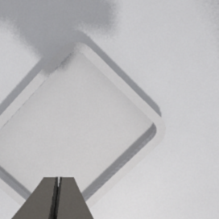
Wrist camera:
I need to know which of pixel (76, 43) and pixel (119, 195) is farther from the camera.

Farther: pixel (119, 195)

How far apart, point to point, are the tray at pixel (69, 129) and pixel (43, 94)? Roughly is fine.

~4 cm

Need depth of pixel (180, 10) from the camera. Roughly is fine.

Roughly 22 cm.

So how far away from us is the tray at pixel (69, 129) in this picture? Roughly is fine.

That's 23 cm.

